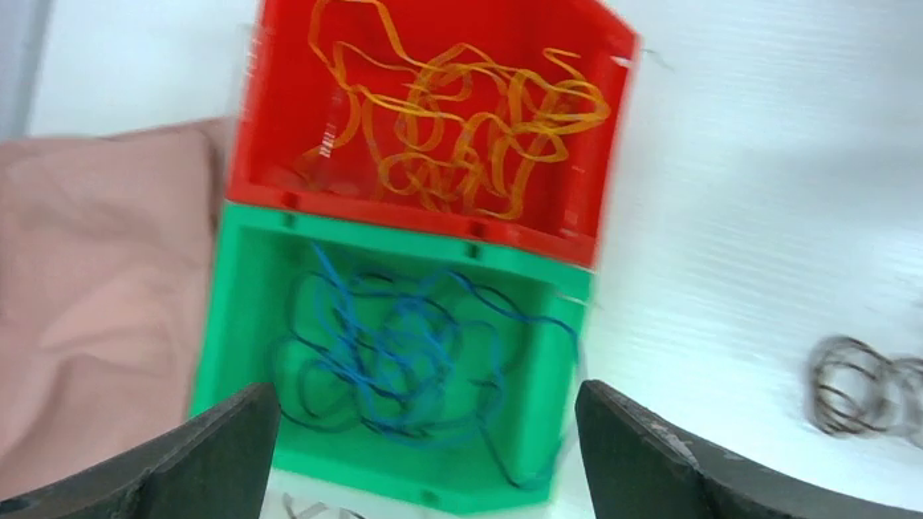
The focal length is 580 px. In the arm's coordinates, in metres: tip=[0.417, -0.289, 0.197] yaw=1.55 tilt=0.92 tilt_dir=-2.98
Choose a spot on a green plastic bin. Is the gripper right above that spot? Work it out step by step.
Green plastic bin: at (450, 478)
Where the gripper would land: (504, 359)
Offset right in the picture ≈ -0.020 m
Offset up in the picture ≈ -0.054 m
Picture right, in the arm's axes = (cos(yaw), sin(yaw)) = (cos(1.55), sin(1.55)) = (0.021, 1.000)
Picture up, in the arm's axes = (-sin(yaw), cos(yaw)) = (-1.000, 0.021)
Move = offset right × picture right + offset up × picture up = -0.020 × (0.021, 1.000) + (-0.054) × (-1.000, 0.021) = (0.054, -0.021) m
New position = tip + move = (0.417, -0.289) + (0.054, -0.021) = (0.471, -0.310) m
Distance to move = √(0.054² + (-0.021)²) = 0.058 m
Lined up (within 0.02 m)? 0.058 ≥ 0.02, so no
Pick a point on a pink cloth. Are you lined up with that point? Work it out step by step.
Pink cloth: at (32, 335)
Where the gripper would land: (504, 359)
Offset right in the picture ≈ -0.295 m
Offset up in the picture ≈ 0.015 m
Picture right, in the arm's axes = (cos(yaw), sin(yaw)) = (cos(1.55), sin(1.55)) = (0.021, 1.000)
Picture up, in the arm's axes = (-sin(yaw), cos(yaw)) = (-1.000, 0.021)
Move = offset right × picture right + offset up × picture up = -0.295 × (0.021, 1.000) + 0.015 × (-1.000, 0.021) = (-0.021, -0.295) m
New position = tip + move = (0.417, -0.289) + (-0.021, -0.295) = (0.396, -0.584) m
Distance to move = √((-0.021)² + (-0.295)²) = 0.296 m
Lined up (within 0.02 m)? 0.296 ≥ 0.02, so no
